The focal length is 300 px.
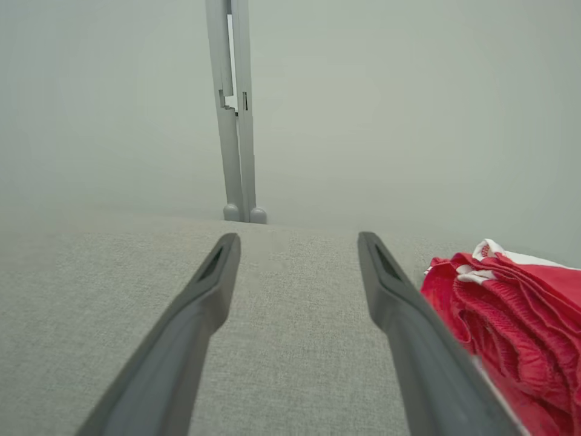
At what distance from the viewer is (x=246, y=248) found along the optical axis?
0.357 metres

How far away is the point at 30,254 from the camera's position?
332mm

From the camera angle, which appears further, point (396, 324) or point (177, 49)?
point (177, 49)

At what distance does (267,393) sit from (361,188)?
52.9 cm

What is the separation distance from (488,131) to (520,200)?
7.04 inches

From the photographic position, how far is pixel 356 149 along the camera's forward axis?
0.627 meters

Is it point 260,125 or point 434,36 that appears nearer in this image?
point 434,36

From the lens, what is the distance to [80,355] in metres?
0.223

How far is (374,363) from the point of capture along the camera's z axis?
22.7 centimetres

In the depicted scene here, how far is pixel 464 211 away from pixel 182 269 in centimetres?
61.0

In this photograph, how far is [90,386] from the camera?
0.204 meters

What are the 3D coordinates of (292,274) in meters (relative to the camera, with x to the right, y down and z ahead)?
(0.002, 0.059, 0.313)

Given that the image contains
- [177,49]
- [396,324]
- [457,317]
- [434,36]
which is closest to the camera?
[396,324]

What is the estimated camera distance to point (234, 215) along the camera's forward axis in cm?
75.8

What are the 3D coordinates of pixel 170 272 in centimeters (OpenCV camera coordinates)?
(-12.4, 5.7, 31.0)

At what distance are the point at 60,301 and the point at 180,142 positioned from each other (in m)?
0.489

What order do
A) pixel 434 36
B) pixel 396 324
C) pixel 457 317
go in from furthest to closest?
1. pixel 434 36
2. pixel 457 317
3. pixel 396 324

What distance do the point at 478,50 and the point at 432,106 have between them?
0.114 m

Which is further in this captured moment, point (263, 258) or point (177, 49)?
point (177, 49)

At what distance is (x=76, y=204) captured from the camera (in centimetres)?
81.2

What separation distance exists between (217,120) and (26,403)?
0.570 metres

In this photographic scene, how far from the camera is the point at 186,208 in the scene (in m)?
0.773

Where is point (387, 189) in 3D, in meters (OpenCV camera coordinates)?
(0.214, -0.063, 0.660)
